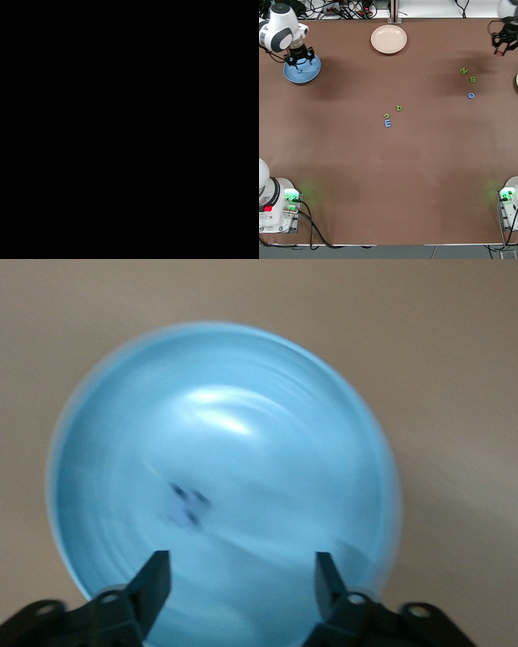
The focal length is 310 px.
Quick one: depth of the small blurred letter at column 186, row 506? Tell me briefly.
Maybe 20 centimetres.
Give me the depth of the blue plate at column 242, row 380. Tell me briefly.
It's about 18 centimetres away.
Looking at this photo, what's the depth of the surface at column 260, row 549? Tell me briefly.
19 centimetres, roughly.
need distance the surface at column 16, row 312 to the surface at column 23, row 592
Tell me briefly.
About 19 centimetres, straight-line.
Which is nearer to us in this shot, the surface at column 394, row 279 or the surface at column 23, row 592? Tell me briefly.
That's the surface at column 394, row 279.
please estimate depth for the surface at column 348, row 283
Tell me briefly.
Close to 18 centimetres.
